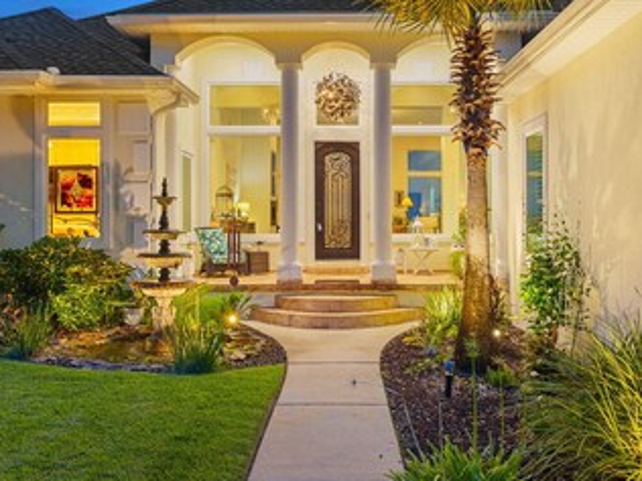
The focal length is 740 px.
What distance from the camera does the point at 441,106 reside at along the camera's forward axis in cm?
1386

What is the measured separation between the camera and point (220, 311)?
29.9ft

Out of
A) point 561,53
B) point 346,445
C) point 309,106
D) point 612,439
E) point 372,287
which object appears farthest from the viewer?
point 309,106

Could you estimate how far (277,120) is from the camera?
13987 millimetres

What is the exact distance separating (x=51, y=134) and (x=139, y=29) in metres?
2.33

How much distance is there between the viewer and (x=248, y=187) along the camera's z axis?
1405cm

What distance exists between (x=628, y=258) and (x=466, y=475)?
3655 mm

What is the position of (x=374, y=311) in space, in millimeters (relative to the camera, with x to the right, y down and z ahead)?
(766, 996, 10387)

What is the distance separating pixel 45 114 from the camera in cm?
1072

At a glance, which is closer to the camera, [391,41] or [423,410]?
[423,410]

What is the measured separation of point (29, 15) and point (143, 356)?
7663 mm

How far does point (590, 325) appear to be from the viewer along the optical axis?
7.66 metres

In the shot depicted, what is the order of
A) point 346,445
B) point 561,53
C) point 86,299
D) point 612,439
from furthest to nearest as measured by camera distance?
1. point 86,299
2. point 561,53
3. point 346,445
4. point 612,439

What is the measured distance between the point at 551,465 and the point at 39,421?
3657 mm

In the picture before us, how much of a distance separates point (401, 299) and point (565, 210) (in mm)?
3368

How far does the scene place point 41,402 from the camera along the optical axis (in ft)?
20.0

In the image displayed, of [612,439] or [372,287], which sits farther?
[372,287]

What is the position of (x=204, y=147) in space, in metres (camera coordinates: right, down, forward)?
(-2.14, -1.73, 13.59)

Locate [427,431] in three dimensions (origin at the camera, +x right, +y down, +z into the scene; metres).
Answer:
(0.79, 1.41, 5.45)

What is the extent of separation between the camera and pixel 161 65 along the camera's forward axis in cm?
1181

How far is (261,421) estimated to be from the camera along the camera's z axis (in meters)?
5.64

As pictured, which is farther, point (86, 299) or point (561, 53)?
point (86, 299)

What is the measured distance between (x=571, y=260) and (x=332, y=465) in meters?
4.33
